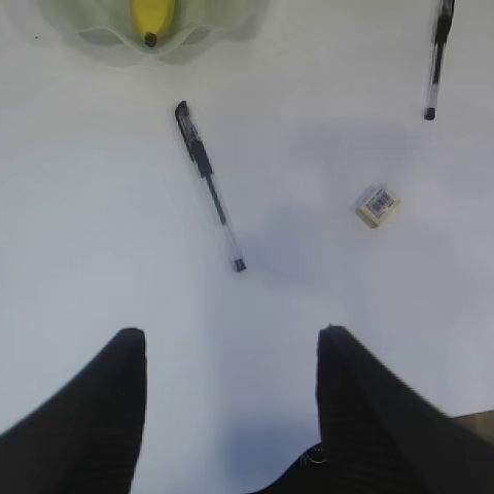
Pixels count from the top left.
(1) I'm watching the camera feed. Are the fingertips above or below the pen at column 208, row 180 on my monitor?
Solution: Below.
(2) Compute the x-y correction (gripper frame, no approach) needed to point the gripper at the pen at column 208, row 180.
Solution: Left: 0.7 in and down: 1.5 in.
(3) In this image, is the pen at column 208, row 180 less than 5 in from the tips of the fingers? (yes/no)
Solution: No.
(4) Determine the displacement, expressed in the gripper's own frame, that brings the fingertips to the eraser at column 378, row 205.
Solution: Right: 4.9 in, down: 2.4 in and forward: 12.0 in.
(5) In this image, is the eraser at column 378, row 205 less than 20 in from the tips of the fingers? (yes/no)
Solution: Yes.
